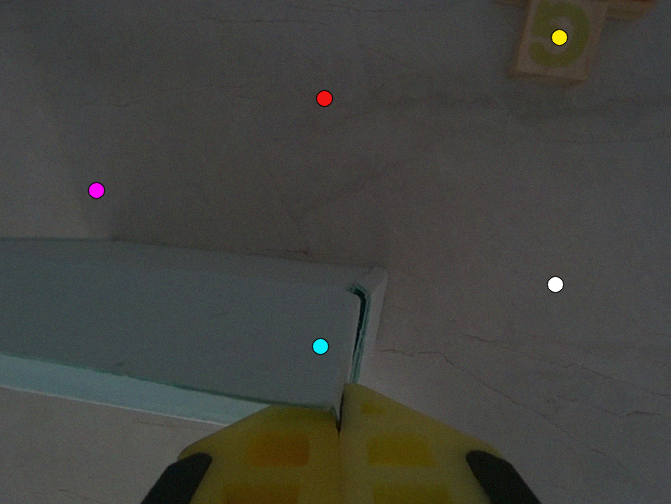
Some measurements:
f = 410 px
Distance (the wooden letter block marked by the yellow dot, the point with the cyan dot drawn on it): 6 inches
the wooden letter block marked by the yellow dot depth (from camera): 6 inches
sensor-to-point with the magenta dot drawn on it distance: 9 inches
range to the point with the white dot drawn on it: 8 inches
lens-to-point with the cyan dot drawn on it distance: 3 inches
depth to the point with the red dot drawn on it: 8 inches
